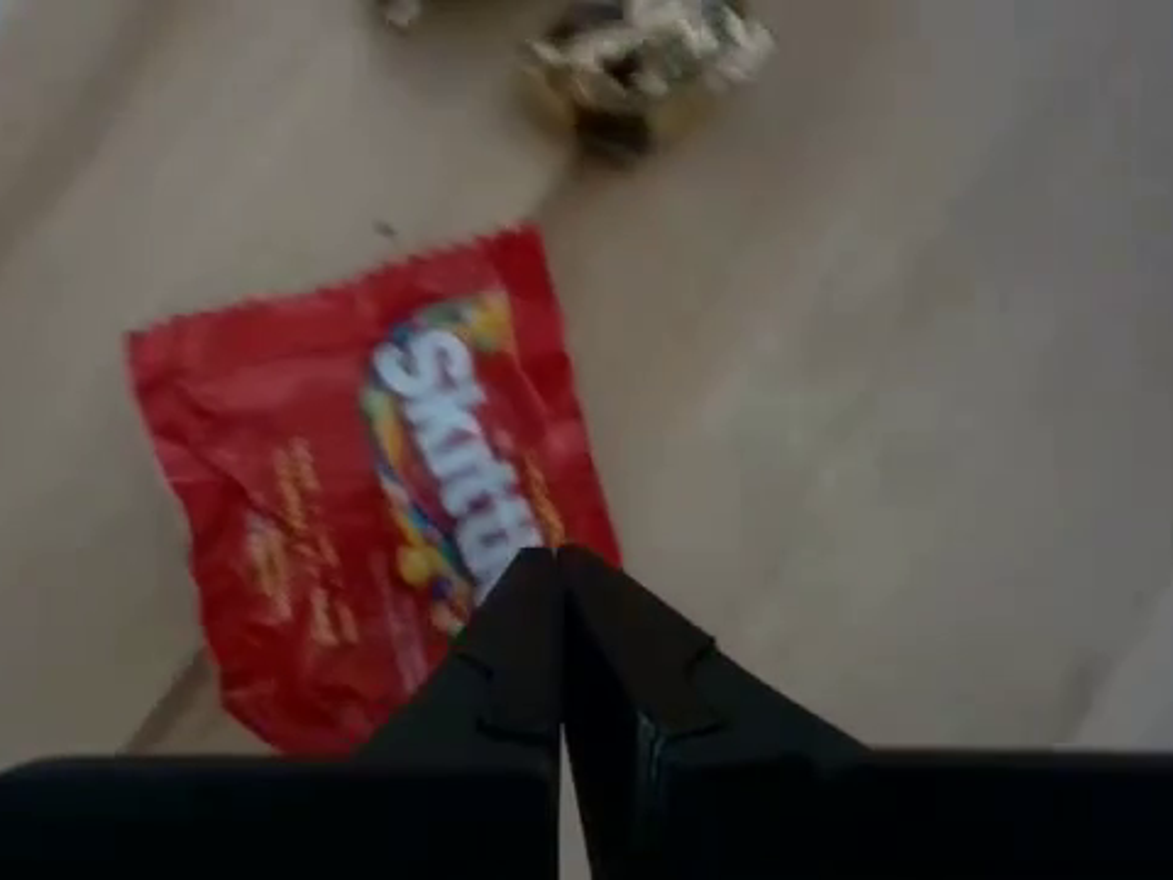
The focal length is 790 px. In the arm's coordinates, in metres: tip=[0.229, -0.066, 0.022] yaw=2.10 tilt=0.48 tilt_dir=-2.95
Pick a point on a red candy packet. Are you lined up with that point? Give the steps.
Red candy packet: at (360, 407)
Going straight down, the gripper lands at: (504, 573)
Offset right in the image ≈ -0.025 m
Offset up in the image ≈ 0.026 m
Image right, in the arm's axes = (cos(yaw), sin(yaw)) = (cos(2.10), sin(2.10)) = (-0.505, 0.863)
Image up, in the arm's axes = (-sin(yaw), cos(yaw)) = (-0.863, -0.505)
Move = offset right × image right + offset up × image up = -0.025 × (-0.505, 0.863) + 0.026 × (-0.863, -0.505) = (-0.010, -0.035) m
Target = tip + move = (0.229, -0.066) + (-0.010, -0.035) = (0.219, -0.101) m
Length of the move = √((-0.010)² + (-0.035)²) = 0.036 m
Lined up (within 0.02 m)? 0.036 ≥ 0.02, so no
